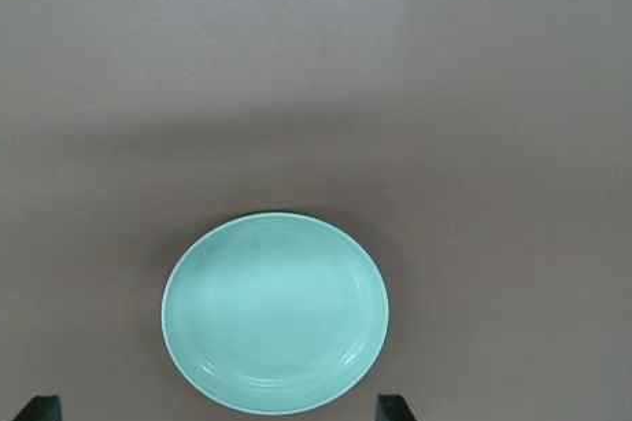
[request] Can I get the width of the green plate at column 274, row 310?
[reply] To fit around the green plate at column 274, row 310, the fingers should spread 0.197 meters.
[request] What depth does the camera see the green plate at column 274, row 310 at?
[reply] In camera coordinates, the green plate at column 274, row 310 has a depth of 0.483 meters.
